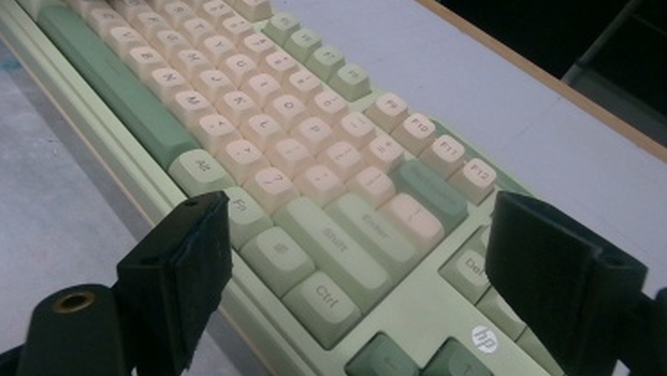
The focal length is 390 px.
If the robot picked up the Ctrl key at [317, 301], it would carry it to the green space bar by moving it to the left in the frame.
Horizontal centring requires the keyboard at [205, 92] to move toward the right.
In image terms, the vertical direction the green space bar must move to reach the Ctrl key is down.
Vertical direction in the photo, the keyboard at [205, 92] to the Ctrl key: down.
